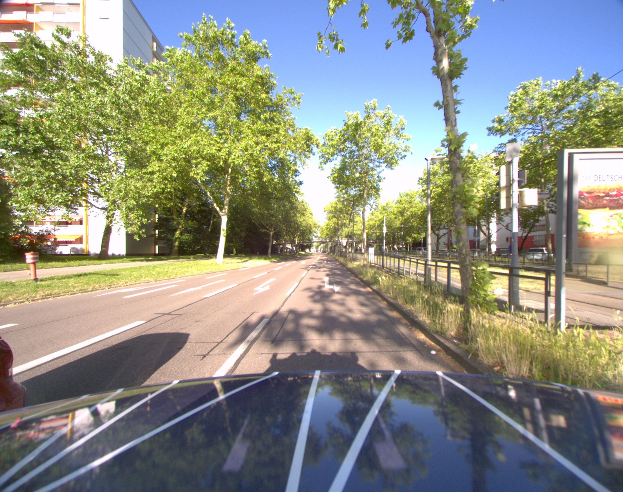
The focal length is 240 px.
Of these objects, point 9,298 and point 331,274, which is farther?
point 331,274

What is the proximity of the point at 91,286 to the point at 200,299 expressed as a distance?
247 inches

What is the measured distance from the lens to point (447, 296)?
20.8ft

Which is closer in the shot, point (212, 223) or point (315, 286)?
point (315, 286)

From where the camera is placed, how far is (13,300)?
815cm

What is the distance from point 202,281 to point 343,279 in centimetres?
828

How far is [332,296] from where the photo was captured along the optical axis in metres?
8.56

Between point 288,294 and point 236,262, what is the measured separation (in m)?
19.6

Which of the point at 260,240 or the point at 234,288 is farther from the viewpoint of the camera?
the point at 260,240

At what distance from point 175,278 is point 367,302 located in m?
12.6

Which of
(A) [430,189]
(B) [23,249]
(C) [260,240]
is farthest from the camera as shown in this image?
(C) [260,240]

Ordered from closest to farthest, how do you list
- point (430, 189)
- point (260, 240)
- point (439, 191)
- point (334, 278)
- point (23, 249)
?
point (430, 189), point (334, 278), point (23, 249), point (439, 191), point (260, 240)

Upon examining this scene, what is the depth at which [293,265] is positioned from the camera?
25.7 metres

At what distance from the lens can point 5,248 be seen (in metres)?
14.9

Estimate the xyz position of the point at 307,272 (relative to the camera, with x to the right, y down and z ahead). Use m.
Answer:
(-0.33, 2.01, 17.63)

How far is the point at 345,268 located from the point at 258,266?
10872 mm

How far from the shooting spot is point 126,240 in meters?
35.7

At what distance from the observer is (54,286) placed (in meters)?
10.3

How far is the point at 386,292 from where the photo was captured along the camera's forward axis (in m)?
7.48

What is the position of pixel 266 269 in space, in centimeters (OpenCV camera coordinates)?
(-406, 216, 2127)

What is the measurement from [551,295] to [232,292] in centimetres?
982

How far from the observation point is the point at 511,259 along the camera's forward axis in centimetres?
538

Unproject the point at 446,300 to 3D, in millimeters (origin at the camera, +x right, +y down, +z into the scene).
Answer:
(3774, 1539, 6474)
